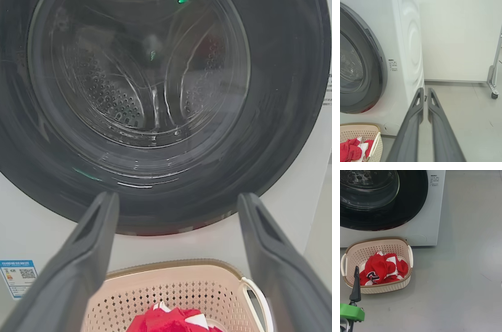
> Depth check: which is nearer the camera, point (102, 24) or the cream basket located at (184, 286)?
point (102, 24)
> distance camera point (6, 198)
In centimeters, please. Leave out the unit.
48
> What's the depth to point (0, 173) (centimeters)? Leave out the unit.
46
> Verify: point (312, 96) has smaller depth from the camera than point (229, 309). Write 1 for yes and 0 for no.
1
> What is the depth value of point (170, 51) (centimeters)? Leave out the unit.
43
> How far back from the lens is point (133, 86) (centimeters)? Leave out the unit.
46
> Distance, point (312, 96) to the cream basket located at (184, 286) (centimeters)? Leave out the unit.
36
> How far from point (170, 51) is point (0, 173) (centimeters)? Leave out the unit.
30
